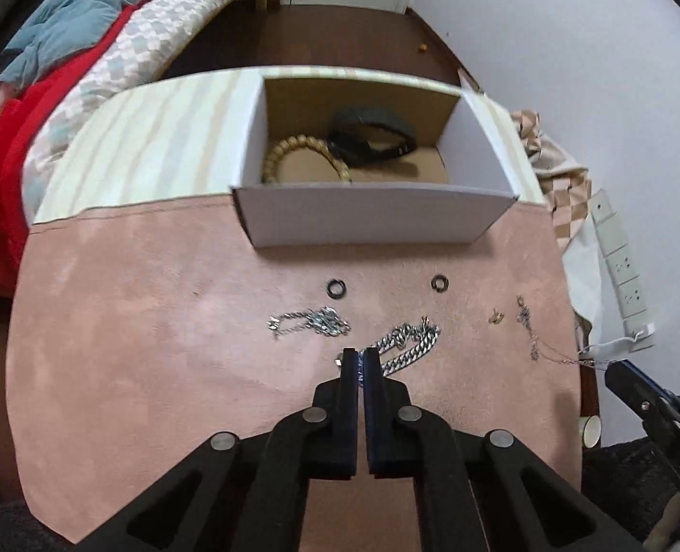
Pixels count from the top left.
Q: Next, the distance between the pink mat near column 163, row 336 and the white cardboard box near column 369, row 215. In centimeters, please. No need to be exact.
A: 16 cm
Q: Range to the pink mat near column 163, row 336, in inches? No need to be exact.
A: 7 in
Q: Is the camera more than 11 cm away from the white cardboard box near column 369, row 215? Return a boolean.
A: True
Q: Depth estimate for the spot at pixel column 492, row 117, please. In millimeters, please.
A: 306 mm
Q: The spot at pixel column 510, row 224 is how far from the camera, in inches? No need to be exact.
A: 10 in
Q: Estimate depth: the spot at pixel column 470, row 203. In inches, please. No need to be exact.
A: 7 in
